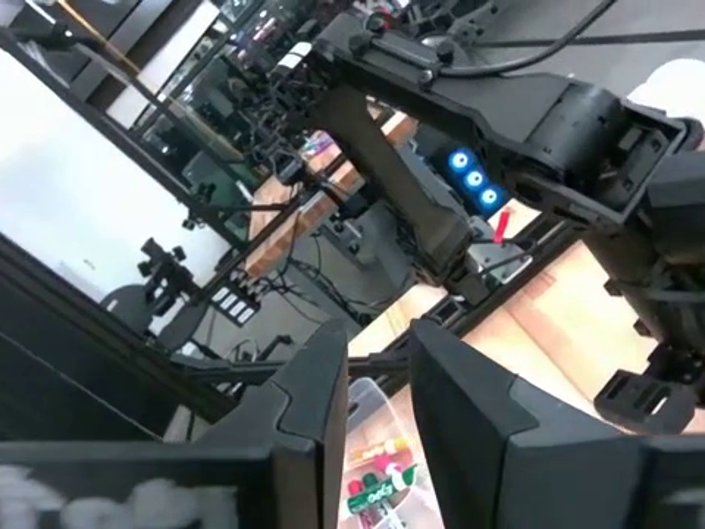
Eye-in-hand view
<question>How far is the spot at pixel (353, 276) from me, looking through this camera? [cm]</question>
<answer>275.4 centimeters</answer>
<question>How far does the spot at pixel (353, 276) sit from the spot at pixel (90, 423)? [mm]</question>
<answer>1742 millimeters</answer>
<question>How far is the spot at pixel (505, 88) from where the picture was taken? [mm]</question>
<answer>315 millimeters</answer>
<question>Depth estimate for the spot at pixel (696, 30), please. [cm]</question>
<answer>224.7 centimeters</answer>
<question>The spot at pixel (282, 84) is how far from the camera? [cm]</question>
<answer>43.0 centimeters</answer>
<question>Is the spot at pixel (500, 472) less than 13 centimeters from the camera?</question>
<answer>yes</answer>
